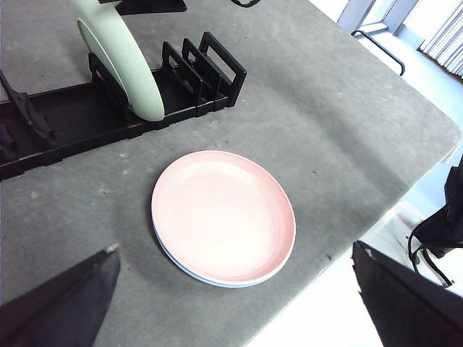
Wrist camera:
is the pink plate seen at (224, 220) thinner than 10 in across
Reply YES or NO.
YES
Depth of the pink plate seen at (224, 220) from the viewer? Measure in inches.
18.1 in
